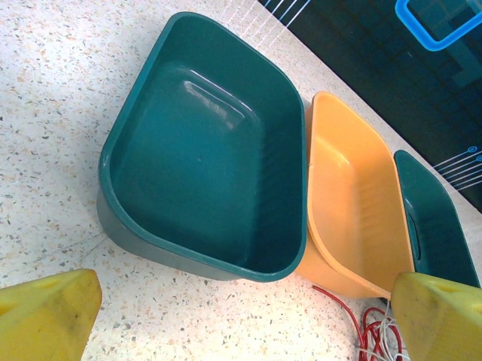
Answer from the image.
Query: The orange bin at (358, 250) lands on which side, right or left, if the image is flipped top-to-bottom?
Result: right
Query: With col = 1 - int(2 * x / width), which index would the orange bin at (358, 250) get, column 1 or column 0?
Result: column 0
